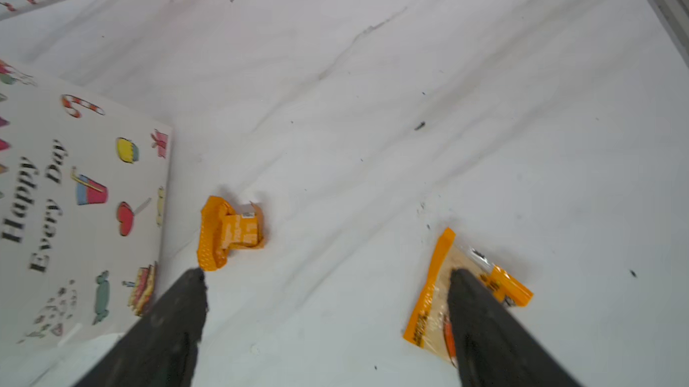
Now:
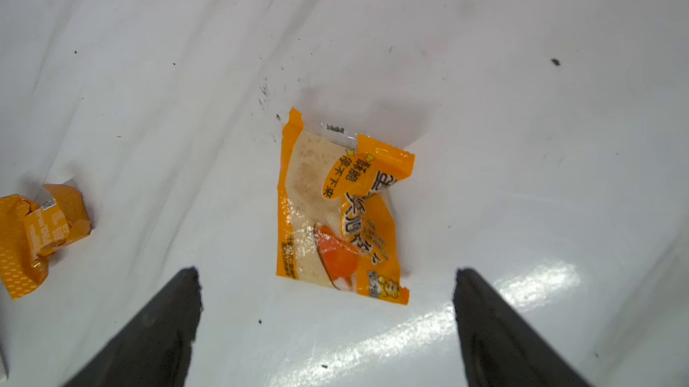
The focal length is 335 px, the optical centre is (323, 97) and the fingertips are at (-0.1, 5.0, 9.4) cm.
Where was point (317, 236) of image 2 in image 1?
[445, 320]
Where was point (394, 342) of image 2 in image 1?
out of view
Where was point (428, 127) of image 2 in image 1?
[537, 279]
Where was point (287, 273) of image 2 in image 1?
[414, 338]
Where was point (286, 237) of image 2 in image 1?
[423, 312]
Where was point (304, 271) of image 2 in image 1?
[430, 342]
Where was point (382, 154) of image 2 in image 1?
[509, 284]
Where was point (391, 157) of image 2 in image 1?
[514, 288]
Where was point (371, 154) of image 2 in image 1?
[500, 281]
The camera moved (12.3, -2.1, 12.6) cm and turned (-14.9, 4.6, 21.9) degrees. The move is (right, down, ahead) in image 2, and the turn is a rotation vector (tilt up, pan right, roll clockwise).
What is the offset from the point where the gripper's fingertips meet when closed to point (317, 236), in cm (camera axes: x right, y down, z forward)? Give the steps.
Same point in image 1: (445, 320)
Lens distortion: small
Corrected for the turn = (445, 320) rotated by (14.9, -4.6, -21.9) degrees = (454, 162)
Parallax in x = 454 - 317 = 137 px
Pixels from centre = 454 - 323 = 131 px
Depth = (focal length * move right - pixels from centre * move ahead) / parallax = (335 * 12.3 - 131 * 12.6) / 137 = (4120.5 - 1650.6) / 137 = 2469.9 / 137 = 18.0 cm
Right of the camera: about -0.3 cm
Down from the camera: about 7.0 cm
Offset = (right, down, depth) - fingertips = (-0.3, 7.0, 18.0) - (-0.1, 5.0, 9.4) = (-0.2, 2.0, 8.6) cm
Between the fingers? no
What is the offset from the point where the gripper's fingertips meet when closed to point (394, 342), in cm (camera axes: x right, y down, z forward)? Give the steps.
Same point in image 1: out of view, so can't triangulate
Depth by eye: about 18.7 cm
Right of the camera: about 4.0 cm
Down from the camera: about 12.9 cm
Offset = (right, down, depth) - fingertips = (4.0, 12.9, 18.7) - (-0.1, 5.0, 9.4) = (4.1, 7.9, 9.3) cm
Between the fingers? no
